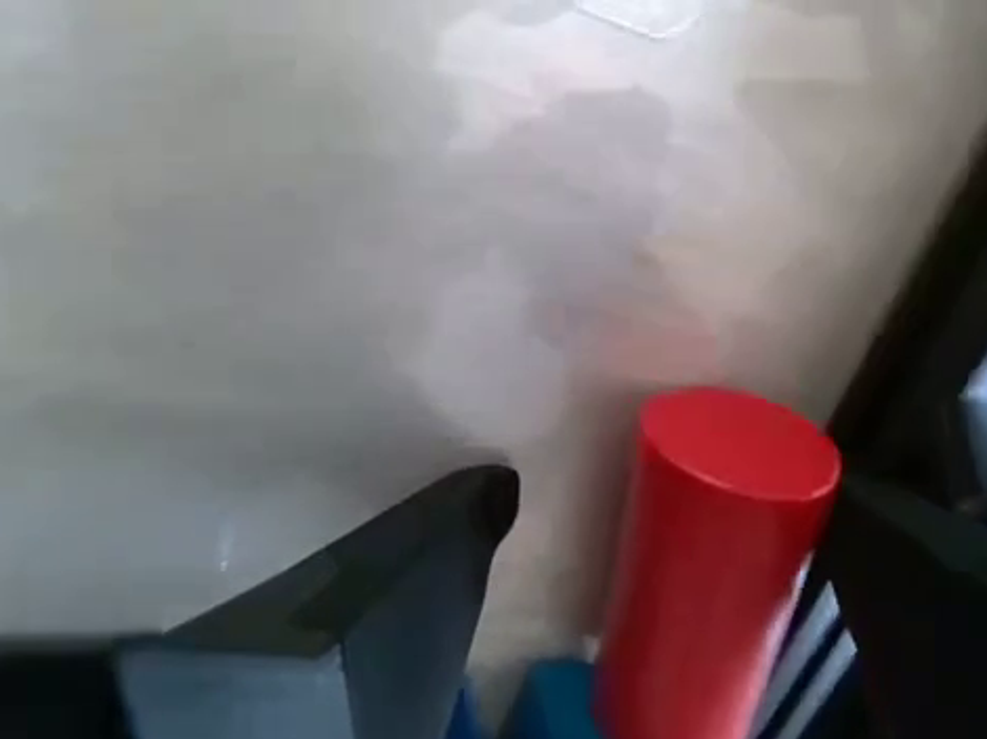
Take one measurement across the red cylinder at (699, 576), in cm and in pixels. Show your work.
True size ≈ 2.7 cm
Edges: (617, 563), (797, 592)
Size in pixels = √((797 − 617)² + (592 − 563)²) = 182 px
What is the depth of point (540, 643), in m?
0.138
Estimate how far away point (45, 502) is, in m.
0.090
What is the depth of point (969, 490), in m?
0.115
